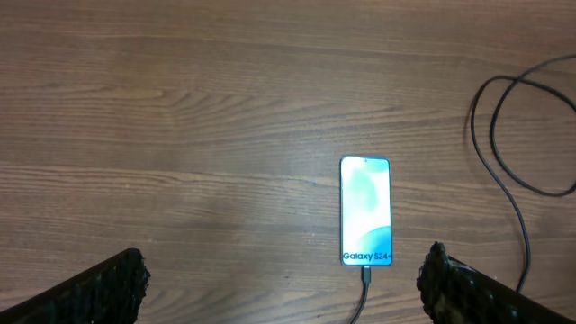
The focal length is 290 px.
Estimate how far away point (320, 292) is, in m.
0.41
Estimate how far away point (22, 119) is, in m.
0.42
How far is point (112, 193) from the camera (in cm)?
41.2
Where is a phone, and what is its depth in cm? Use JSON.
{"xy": [364, 171], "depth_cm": 44.2}
